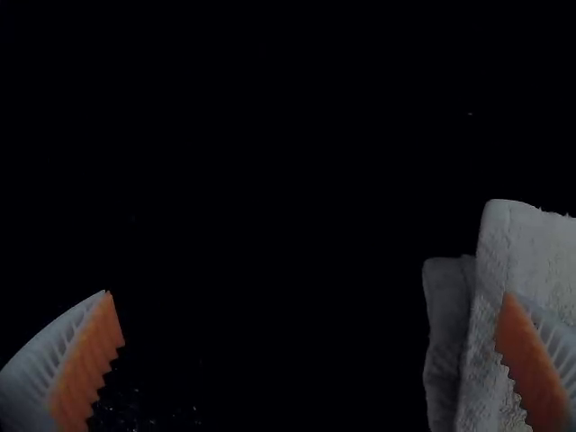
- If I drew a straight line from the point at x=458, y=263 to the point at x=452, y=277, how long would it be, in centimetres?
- 0.8 centimetres
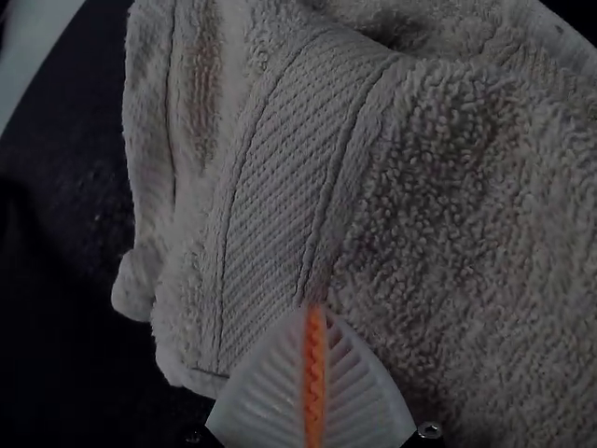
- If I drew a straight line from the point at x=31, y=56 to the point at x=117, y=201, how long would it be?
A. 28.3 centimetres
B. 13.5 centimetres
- A
